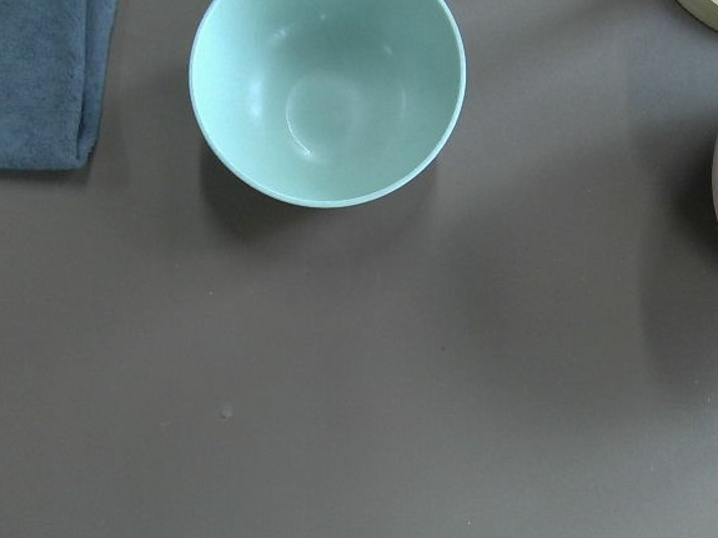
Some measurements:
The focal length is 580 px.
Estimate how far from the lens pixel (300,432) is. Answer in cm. Roughly 32.0 centimeters from the viewpoint.
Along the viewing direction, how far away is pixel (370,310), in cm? Roughly 32.5 centimeters from the viewpoint.
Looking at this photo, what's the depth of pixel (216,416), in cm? Looks like 32.1 centimeters.
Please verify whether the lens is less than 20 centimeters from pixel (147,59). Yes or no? no
